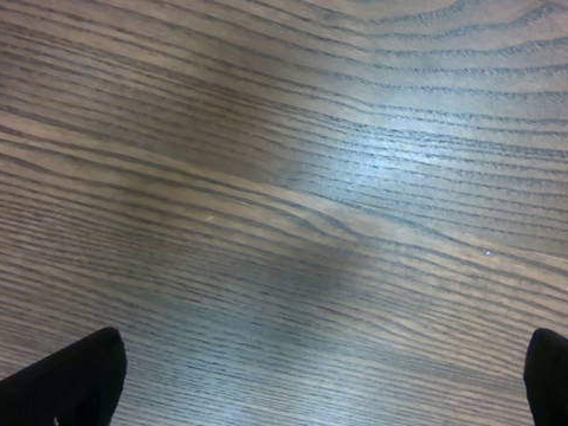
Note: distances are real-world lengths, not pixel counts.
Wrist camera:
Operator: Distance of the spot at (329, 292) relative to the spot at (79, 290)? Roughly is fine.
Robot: 13cm.
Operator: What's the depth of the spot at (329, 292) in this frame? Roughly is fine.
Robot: 20cm.
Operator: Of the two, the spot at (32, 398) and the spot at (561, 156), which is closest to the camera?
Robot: The spot at (32, 398).
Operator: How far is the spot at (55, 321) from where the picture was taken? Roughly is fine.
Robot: 21cm.
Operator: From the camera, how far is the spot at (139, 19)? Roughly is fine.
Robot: 19cm.
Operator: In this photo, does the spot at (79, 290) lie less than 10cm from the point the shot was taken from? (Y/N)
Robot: N.
